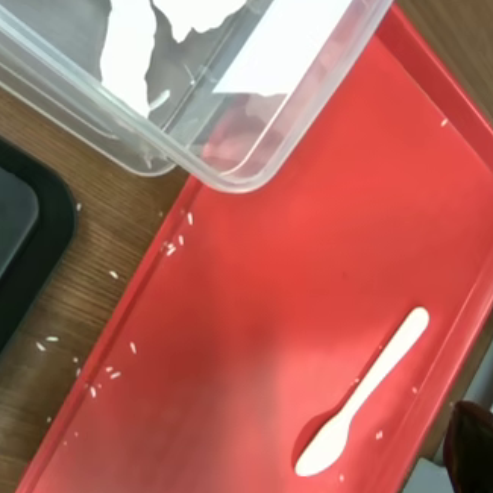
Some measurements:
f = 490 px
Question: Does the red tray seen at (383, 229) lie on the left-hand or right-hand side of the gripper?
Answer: Right, no doubt.

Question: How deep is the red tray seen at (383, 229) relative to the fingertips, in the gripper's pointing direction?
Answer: Still 25.4 centimetres.

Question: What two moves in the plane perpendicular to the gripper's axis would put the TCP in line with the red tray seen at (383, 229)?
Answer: You'd move 12.4 centimetres right and 6.8 centimetres down.

